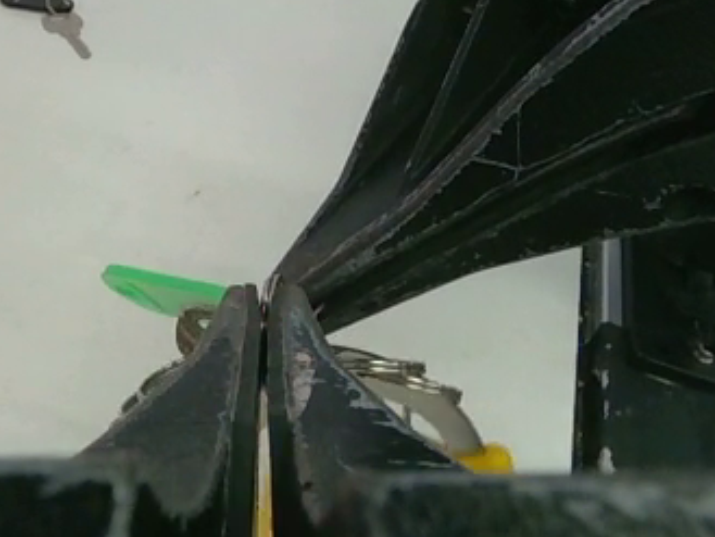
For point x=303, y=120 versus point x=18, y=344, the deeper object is point x=303, y=120.
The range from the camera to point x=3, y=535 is 1.2 inches.
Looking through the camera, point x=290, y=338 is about 4.5 inches away.
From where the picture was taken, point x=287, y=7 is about 23.5 inches away.
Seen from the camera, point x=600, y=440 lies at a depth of 15.3 inches.
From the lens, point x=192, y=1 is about 22.7 inches away.
